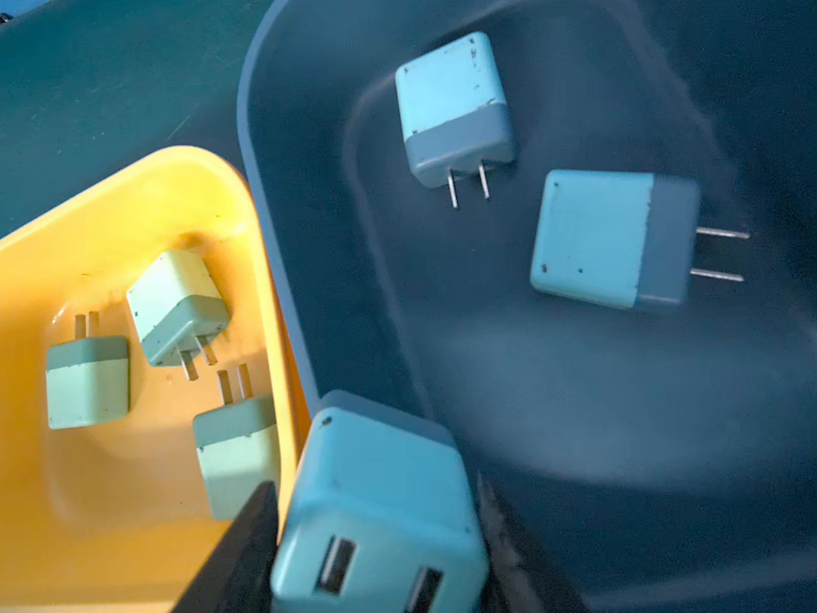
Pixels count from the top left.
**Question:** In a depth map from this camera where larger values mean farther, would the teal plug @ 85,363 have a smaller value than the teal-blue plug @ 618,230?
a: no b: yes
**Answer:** a

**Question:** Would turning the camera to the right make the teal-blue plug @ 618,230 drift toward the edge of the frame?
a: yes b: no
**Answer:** b

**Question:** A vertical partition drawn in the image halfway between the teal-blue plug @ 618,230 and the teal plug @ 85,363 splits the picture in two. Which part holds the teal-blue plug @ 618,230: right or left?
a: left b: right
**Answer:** b

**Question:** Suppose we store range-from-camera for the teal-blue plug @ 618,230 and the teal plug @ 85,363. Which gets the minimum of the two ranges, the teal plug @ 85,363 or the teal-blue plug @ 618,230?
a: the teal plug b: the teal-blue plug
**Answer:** b

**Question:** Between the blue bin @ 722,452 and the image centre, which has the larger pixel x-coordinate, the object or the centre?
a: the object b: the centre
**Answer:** a

